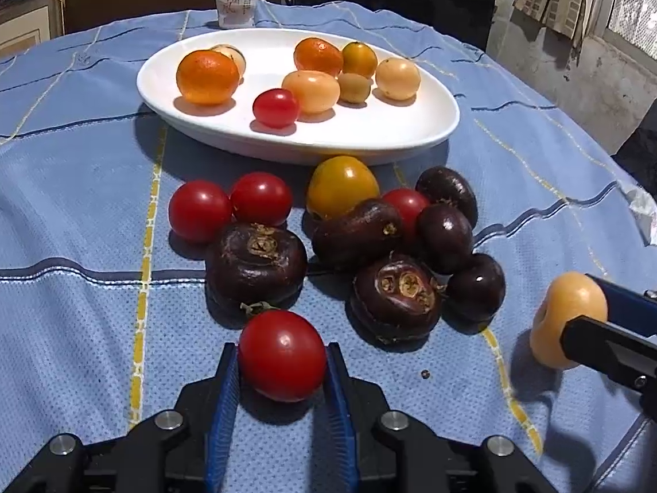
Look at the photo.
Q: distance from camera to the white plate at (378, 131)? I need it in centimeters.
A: 24.4 cm
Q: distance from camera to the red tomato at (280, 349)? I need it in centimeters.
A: 10.8 cm
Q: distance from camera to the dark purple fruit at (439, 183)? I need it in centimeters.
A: 16.7 cm
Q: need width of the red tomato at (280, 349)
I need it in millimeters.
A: 28 mm
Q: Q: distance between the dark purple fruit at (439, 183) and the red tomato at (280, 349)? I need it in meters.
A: 0.123 m
